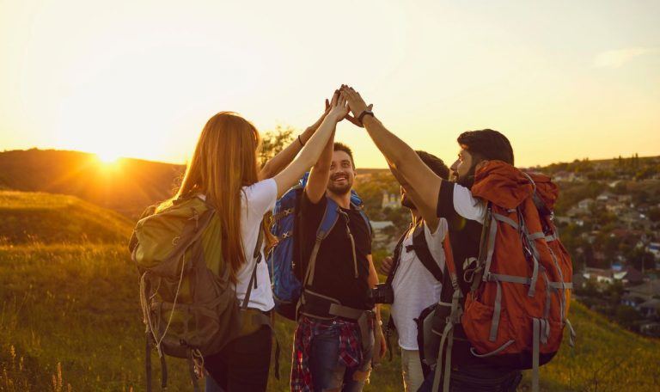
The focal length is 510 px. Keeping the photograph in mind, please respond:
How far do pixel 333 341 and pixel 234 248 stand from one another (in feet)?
4.77

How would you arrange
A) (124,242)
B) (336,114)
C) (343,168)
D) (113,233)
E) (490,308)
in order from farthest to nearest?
(113,233) > (124,242) > (343,168) > (336,114) > (490,308)

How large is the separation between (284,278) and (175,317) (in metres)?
1.42

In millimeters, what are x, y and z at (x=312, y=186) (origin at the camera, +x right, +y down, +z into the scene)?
(-135, -76, 3914)

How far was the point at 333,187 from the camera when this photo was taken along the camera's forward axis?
13.9 ft

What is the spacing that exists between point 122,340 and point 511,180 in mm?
6835

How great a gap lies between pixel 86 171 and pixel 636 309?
268ft

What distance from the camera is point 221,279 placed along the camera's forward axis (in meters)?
2.71

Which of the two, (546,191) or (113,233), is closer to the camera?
(546,191)

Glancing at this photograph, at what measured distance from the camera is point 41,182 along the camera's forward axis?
64.3 meters

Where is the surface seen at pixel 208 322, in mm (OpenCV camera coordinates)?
(-633, 660, 2664)

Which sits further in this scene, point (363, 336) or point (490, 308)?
point (363, 336)

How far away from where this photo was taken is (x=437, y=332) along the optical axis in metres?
2.90

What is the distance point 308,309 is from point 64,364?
405 cm

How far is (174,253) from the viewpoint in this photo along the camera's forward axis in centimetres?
261

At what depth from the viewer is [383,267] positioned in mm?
4168

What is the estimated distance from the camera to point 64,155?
2881 inches

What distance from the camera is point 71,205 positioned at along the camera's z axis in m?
22.1

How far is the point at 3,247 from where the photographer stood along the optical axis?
1135cm

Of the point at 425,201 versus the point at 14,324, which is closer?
the point at 425,201

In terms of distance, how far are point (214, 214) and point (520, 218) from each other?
1.62m

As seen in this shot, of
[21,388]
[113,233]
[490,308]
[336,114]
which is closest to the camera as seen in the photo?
[490,308]

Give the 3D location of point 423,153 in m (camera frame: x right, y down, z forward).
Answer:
(0.81, -0.37, 4.43)
